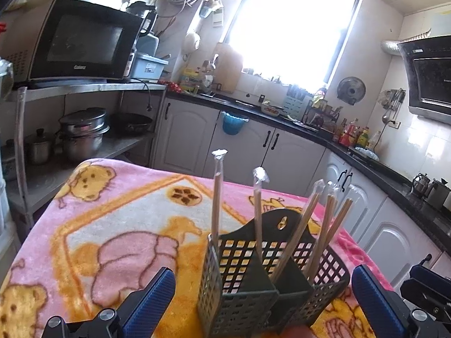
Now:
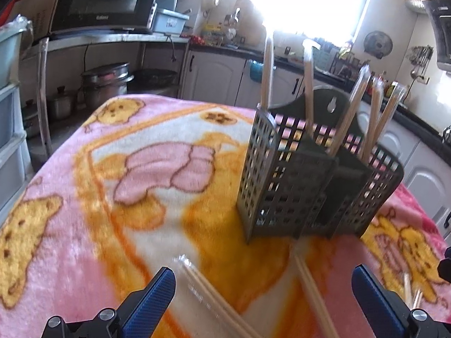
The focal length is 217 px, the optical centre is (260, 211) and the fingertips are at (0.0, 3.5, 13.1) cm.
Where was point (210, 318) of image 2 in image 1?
out of view
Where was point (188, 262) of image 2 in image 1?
out of view
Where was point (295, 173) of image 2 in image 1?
[240, 305]
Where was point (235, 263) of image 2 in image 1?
out of view
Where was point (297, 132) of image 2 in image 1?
[246, 254]
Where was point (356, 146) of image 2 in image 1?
[307, 251]
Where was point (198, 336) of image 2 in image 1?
out of view
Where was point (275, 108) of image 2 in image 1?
[226, 234]
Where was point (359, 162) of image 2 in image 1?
[304, 278]
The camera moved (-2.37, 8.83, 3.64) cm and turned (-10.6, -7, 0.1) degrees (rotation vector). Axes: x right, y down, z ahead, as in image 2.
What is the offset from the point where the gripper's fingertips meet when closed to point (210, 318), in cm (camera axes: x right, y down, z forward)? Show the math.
Same point in image 1: out of view, so can't triangulate
Estimated depth ≈ 15.3 cm
Right of the camera ≈ -3.9 cm
Down from the camera ≈ 8.5 cm
From the fingertips = (right, down, depth) − fingertips = (-3.9, 8.5, 15.3) − (0.0, 3.5, 13.1) = (-3.9, 5.0, 2.2) cm
Between the fingers? no
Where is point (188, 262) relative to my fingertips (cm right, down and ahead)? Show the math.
Same point in image 1: out of view, so can't triangulate
Estimated depth ≈ 18.4 cm
Right of the camera ≈ -6.5 cm
Down from the camera ≈ 4.6 cm
From the fingertips = (right, down, depth) − fingertips = (-6.5, 4.6, 18.4) − (0.0, 3.5, 13.1) = (-6.5, 1.1, 5.3) cm
Between the fingers? no
